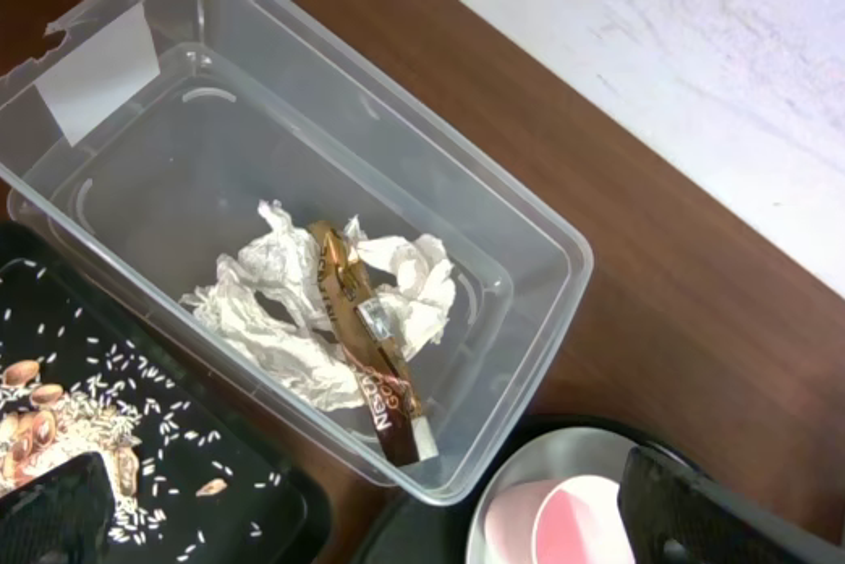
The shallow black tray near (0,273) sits 33.2 cm from the gripper's fingertips.
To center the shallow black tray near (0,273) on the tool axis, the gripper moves 23.3 cm to the left and 6.1 cm down.
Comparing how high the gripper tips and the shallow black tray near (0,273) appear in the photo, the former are lower.
